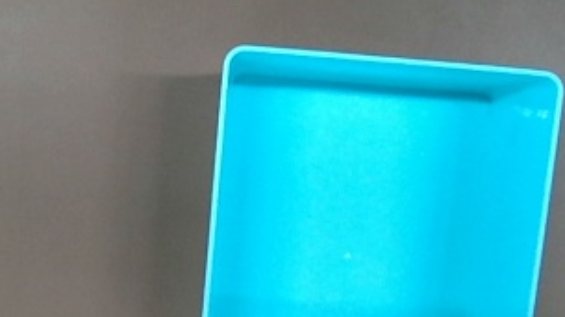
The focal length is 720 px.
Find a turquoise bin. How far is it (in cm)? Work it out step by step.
Pixel: (386, 182)
Edges: (208, 259), (535, 287)
Apparent span = sqrt((535 - 208)**2 + (287 - 259)**2) = 328 px
True span ~ 25.9 cm
Distance = focal length * true span / apparent span = 720 * 25.9 / 328 = 56.9 cm
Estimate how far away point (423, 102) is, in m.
0.608
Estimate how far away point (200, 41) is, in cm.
60.7
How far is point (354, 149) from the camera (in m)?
0.613
